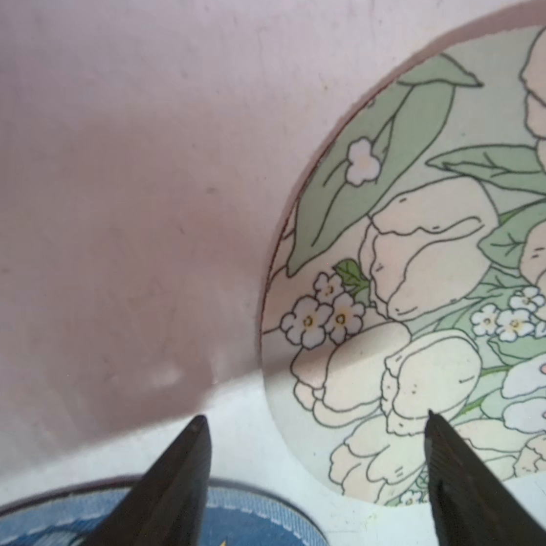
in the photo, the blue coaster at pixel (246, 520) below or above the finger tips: below
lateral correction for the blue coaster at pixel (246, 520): left
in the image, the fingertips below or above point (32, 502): above
